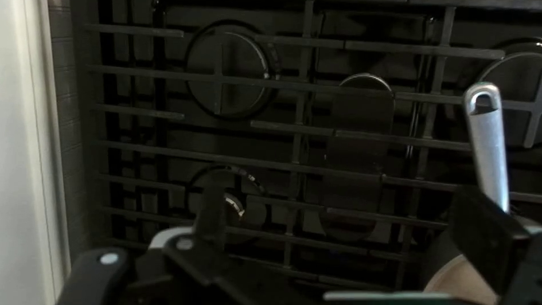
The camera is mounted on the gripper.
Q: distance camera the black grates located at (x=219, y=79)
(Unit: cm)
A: Roughly 51.4 cm from the viewpoint.
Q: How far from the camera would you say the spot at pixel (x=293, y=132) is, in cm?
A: Roughly 51.3 cm from the viewpoint.
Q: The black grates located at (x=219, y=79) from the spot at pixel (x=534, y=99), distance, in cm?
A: Close to 34.6 cm.
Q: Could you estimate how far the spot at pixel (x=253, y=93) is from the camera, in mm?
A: About 519 mm.
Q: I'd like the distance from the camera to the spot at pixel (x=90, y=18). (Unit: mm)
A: It's about 528 mm away.
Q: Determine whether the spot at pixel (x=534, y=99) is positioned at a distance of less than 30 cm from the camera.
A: No
